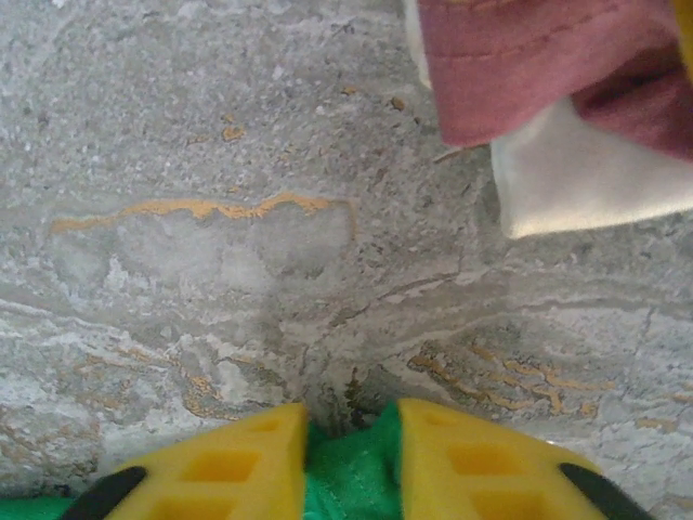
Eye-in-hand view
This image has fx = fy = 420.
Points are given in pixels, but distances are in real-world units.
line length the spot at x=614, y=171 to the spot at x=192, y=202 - 79 millimeters.
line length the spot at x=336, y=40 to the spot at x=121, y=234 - 61 millimeters.
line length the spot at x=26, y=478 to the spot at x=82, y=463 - 18 millimeters.
